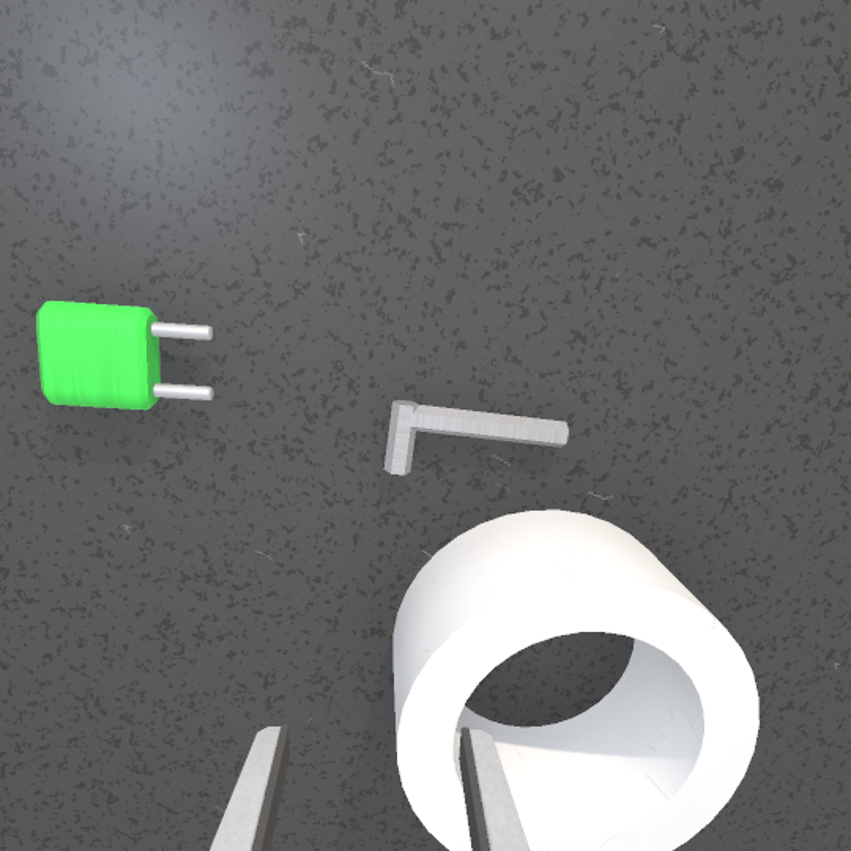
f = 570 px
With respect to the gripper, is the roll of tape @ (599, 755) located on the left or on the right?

Right

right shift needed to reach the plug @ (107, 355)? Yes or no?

No

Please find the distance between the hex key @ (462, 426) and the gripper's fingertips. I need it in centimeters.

About 11.3 cm

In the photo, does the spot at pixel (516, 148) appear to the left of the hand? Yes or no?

No

